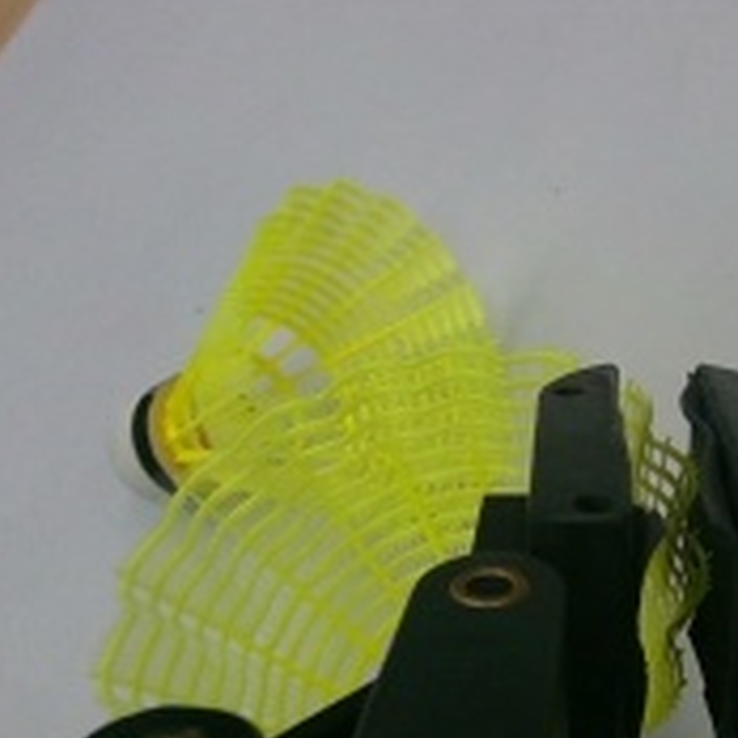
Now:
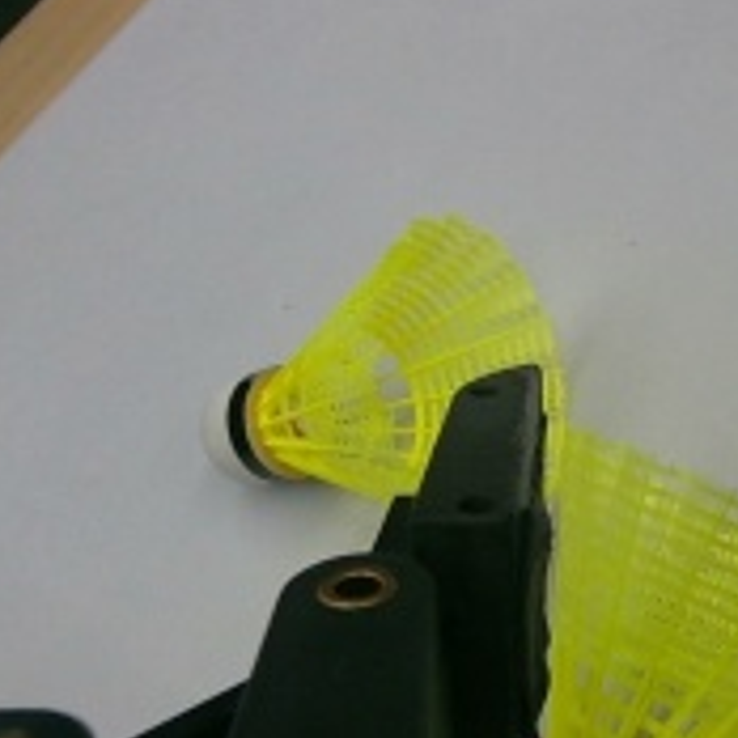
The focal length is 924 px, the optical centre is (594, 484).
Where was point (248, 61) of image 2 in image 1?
[136, 59]
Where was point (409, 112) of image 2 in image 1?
[307, 86]
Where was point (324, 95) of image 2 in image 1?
[217, 82]
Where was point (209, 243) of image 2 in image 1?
[113, 256]
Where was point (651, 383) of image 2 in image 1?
[590, 338]
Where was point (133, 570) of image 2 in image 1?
[62, 615]
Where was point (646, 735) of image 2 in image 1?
moved
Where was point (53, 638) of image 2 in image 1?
out of view
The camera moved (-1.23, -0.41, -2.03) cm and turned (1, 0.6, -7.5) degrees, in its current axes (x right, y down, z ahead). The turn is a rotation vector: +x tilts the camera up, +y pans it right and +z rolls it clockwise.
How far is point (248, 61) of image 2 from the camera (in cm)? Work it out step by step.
Match in image 1: (136, 59)
Lens distortion: small
With the camera's turn undone = (136, 59) rotated by (-1, -0.6, 7.5) degrees = (186, 20)
Disparity in x = 186 - 248 = -62 px
Pixels from centre = 186 - 594 = -408 px
Depth = (focal length × move right - pixels from centre × move ahead) / disparity = (924 × (-1.23) - (-408) × (-2.03)) / (-62) = (-1136.52 - 828.24) / (-62) = -1964.76 / (-62) = 31.7 cm
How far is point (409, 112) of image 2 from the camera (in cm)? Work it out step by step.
Match in image 1: (307, 86)
Lens distortion: small
With the camera's turn undone = (307, 86) rotated by (-1, -0.6, 7.5) degrees = (352, 69)
Disparity in x = 352 - 409 = -57 px
Pixels from centre = 352 - 594 = -242 px
Depth = (focal length × move right - pixels from centre × move ahead) / disparity = (924 × (-1.23) - (-242) × (-2.03)) / (-57) = (-1136.52 - 491.26) / (-57) = -1627.78 / (-57) = 28.6 cm
